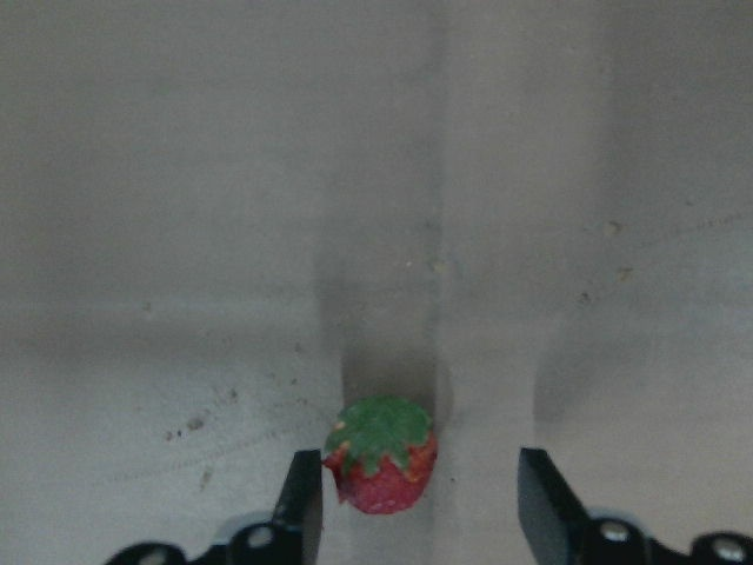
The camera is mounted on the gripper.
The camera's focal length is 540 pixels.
**Question:** Based on this wrist cam shot, is the strawberry left of where the TCP is now?
1. Yes 2. No
**Answer:** 1

**Question:** Depth to the strawberry, please.
1. 14.4 cm 2. 28.9 cm 3. 58.2 cm 4. 117.1 cm
**Answer:** 1

**Question:** vertical offset of the strawberry from the tool axis in the end effector's frame?
**Answer:** up: 1.7 cm

